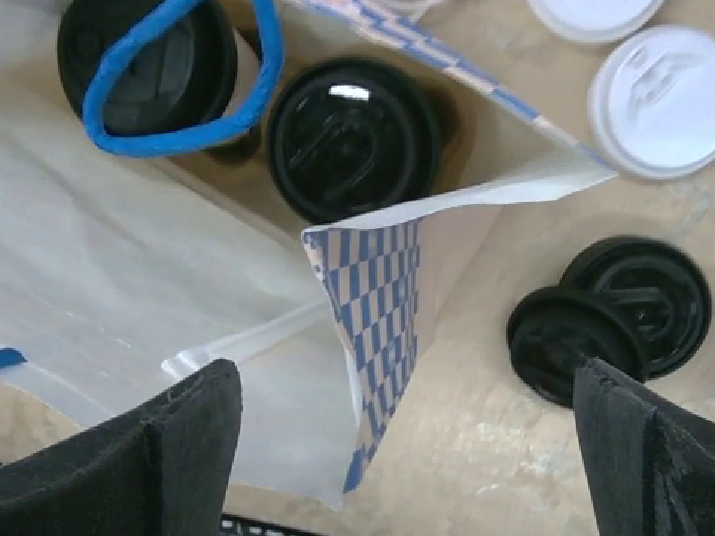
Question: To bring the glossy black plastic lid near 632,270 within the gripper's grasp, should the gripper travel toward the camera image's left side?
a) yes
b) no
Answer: b)

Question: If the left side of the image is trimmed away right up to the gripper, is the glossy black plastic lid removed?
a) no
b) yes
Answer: a)

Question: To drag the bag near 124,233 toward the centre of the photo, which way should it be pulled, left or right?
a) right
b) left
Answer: a)

